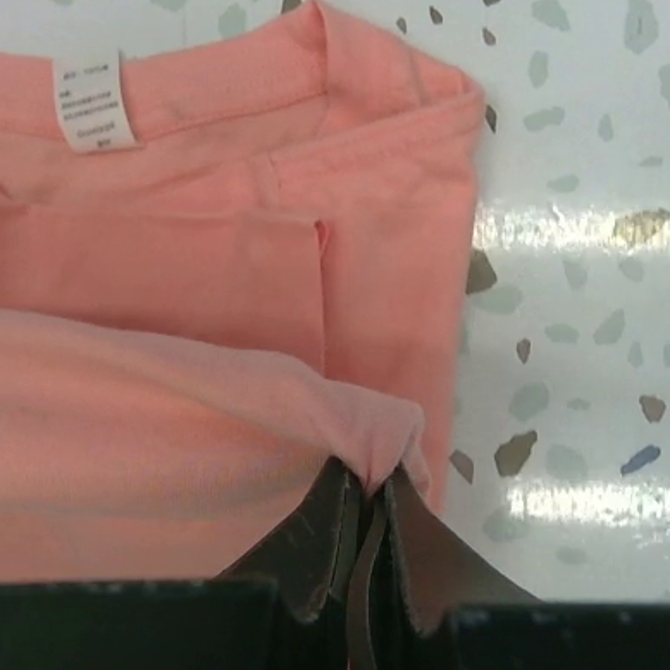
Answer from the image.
Along the image's vertical axis, the salmon-pink t-shirt seen at x=90, y=364 is displaced from the small white label in this direction: down.
Relative to the salmon-pink t-shirt seen at x=90, y=364, the small white label in camera depth is farther.
Horizontal centring requires the salmon-pink t-shirt seen at x=90, y=364 to move toward the right.
